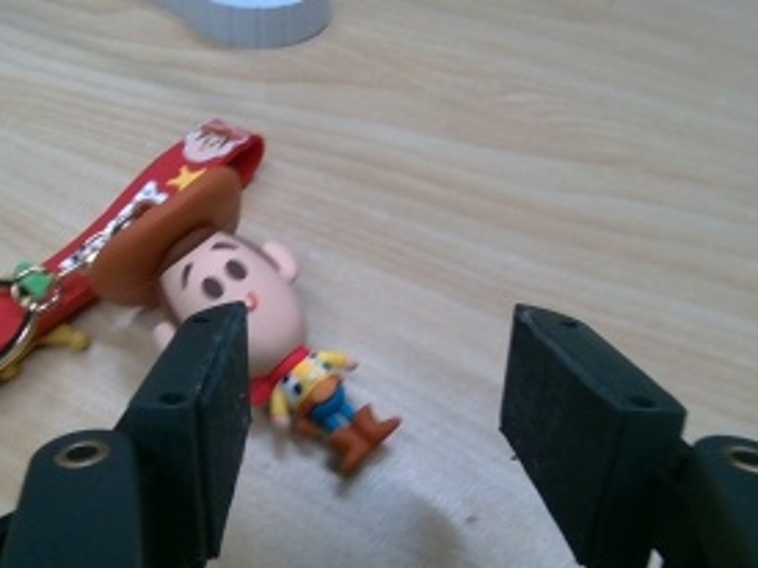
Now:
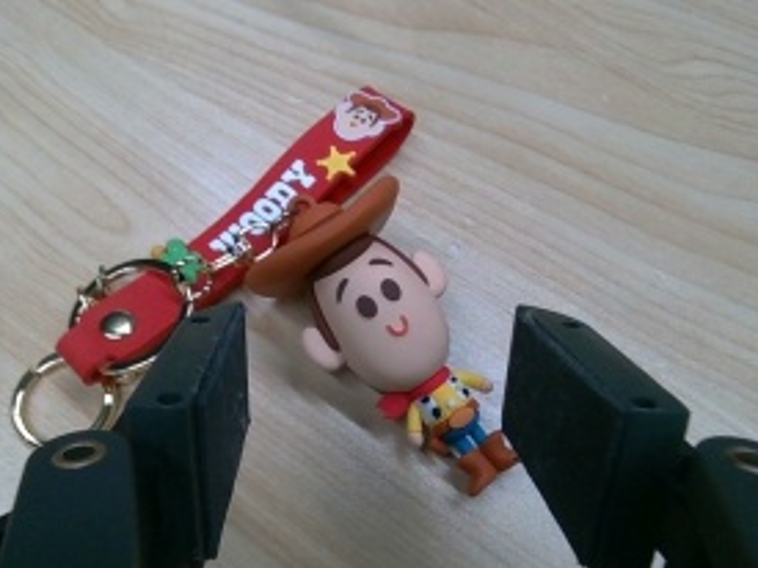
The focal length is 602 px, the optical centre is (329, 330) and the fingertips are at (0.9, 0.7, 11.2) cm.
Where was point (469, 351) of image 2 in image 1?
[336, 341]
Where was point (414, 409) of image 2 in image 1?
[277, 392]
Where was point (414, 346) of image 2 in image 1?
[267, 322]
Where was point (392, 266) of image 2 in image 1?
[236, 249]
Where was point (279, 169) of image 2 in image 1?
[132, 191]
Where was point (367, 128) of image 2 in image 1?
[216, 150]
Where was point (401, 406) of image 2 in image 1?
[263, 392]
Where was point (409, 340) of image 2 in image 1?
[260, 316]
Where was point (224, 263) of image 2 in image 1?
[68, 271]
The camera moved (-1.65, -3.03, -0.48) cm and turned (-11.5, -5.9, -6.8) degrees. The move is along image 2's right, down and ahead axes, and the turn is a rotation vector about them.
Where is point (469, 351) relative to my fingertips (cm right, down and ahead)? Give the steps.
In image 1: (336, 341)
Lens distortion: small
Corrected for the turn = (336, 341) rotated by (11.5, 5.9, 6.8) degrees = (405, 223)
Parallax in y = 223 - 351 = -128 px
Pixels from centre = 223 - 330 = -107 px
Depth = (focal length * move down - pixels from centre * move ahead) / parallax = (602 * (-3.03) - (-107) * (-0.48)) / (-128) = (-1824.06 - 51.36) / (-128) = -1875.42 / (-128) = 14.7 cm
Right of the camera = (x - centre x) * depth / focal length = (469 - 329) * 14.7 / 602 = 3.4 cm
Down from the camera = (y - centre y) * depth / focal length = (351 - 330) * 14.7 / 602 = 0.5 cm
Offset = (right, down, depth) - fingertips = (3.4, 0.5, 14.7) - (0.9, 0.7, 11.2) = (2.5, -0.2, 3.5) cm
Between the fingers? no
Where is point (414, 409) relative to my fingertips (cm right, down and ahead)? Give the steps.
In image 1: (277, 392)
Lens distortion: small
Corrected for the turn = (277, 392) rotated by (11.5, 5.9, 6.8) degrees = (339, 268)
Parallax in y = 268 - 409 = -141 px
Pixels from centre = 268 - 330 = -62 px
Depth = (focal length * move down - pixels from centre * move ahead) / parallax = (602 * (-3.03) - (-62) * (-0.48)) / (-141) = (-1824.06 - 29.76) / (-141) = -1853.82 / (-141) = 13.1 cm
Right of the camera = (x - centre x) * depth / focal length = (414 - 329) * 13.1 / 602 = 1.8 cm
Down from the camera = (y - centre y) * depth / focal length = (409 - 330) * 13.1 / 602 = 1.7 cm
Offset = (right, down, depth) - fingertips = (1.8, 1.7, 13.1) - (0.9, 0.7, 11.2) = (0.9, 1.0, 1.9) cm
Between the fingers? maybe
